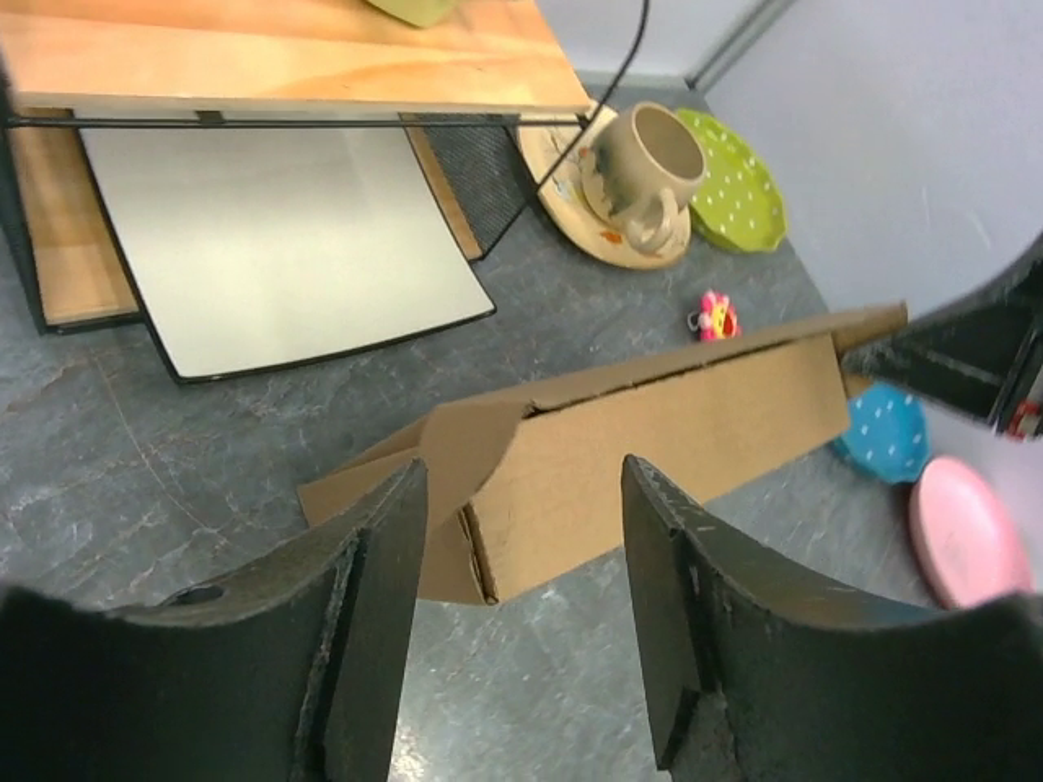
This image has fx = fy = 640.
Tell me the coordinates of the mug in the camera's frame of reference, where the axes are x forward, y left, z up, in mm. (534, -94, 187)
